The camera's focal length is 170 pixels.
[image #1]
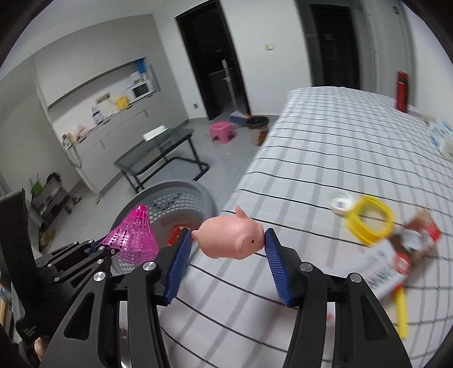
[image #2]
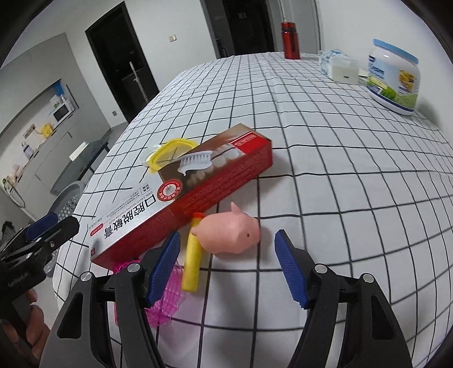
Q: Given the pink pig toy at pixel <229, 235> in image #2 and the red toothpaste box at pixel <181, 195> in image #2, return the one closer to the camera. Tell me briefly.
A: The pink pig toy is in front.
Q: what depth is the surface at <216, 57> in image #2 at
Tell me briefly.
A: I'd say 1650 millimeters.
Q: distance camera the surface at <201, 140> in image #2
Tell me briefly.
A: Its depth is about 242 millimeters.
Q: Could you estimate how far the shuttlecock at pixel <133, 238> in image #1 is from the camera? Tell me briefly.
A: The camera is 154 millimeters from the shuttlecock at pixel <133, 238> in image #1.
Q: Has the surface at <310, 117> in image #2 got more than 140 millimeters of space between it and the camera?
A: yes
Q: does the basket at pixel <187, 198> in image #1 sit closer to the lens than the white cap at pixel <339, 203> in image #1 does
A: no
